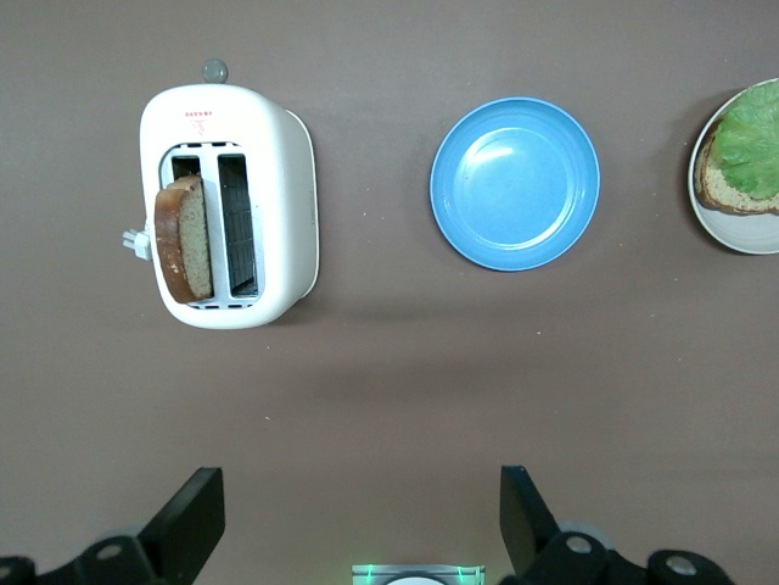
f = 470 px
Depth aside, aligning with the slice at x=179, y=206 needs a move of 6 inches to the left and 5 inches up.
Right now, the toaster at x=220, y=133 is 14 inches from the gripper tips.
Ignoring sideways offset, the slice at x=179, y=206 is ahead of the fingertips along the gripper's axis by 9 inches.
